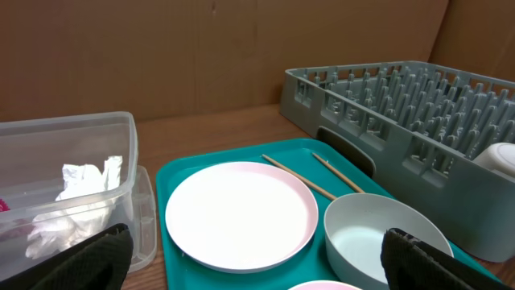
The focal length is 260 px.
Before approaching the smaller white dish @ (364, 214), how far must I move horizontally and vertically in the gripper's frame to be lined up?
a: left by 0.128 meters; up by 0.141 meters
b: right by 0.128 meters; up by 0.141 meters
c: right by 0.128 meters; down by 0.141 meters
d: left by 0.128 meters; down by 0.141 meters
c: right by 0.128 meters; down by 0.141 meters
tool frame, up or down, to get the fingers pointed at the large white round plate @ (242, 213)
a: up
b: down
b: down
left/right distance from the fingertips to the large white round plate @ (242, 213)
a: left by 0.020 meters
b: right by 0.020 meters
a: left by 0.020 meters
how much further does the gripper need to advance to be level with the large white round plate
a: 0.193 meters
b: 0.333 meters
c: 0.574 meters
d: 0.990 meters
a: 0.193 meters
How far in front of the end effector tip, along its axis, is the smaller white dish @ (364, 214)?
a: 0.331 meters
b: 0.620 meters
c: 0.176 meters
c: 0.176 meters
